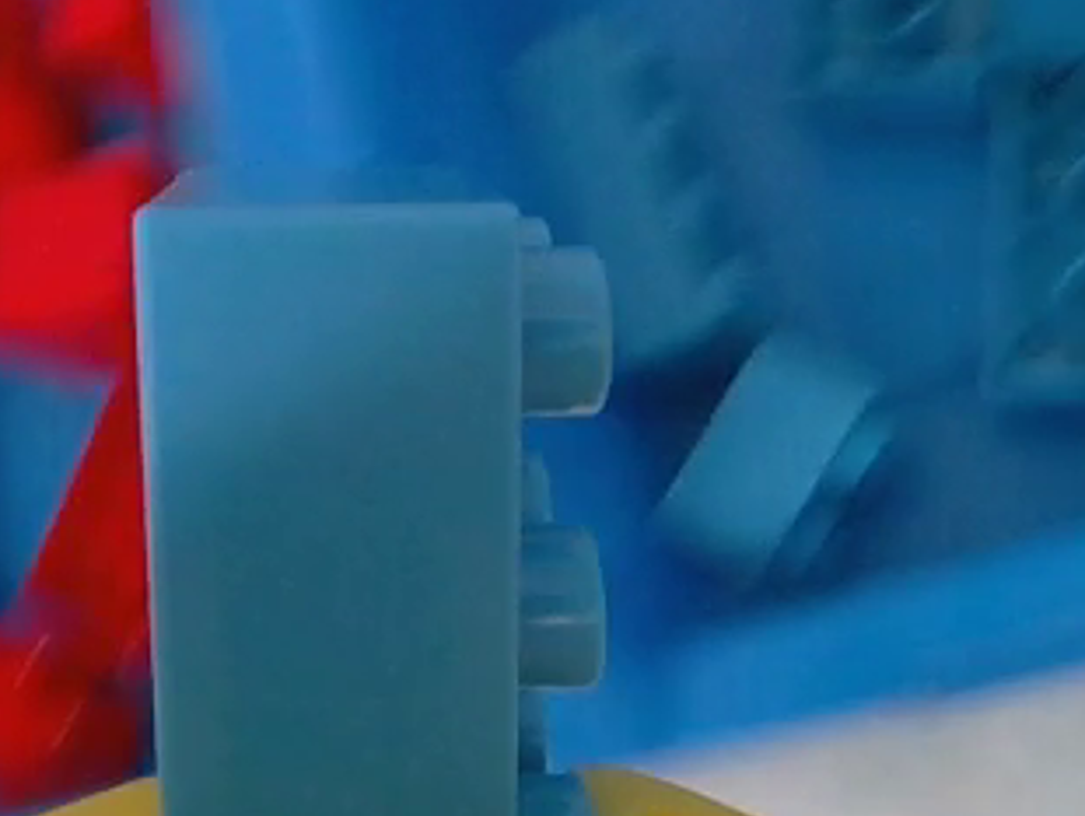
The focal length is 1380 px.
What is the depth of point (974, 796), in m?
0.218
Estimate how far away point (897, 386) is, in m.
0.238
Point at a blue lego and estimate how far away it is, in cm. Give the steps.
Location: (789, 443)
Opposite edges: (711, 568), (844, 362)
Size in pixels = √((844 - 711)² + (568 - 362)²) = 245 px
Real size ≈ 3.8 cm
Depth = focal length × real size / size in pixels = 1380 × 3.8 / 245 = 21.4 cm
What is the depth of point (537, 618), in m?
0.072
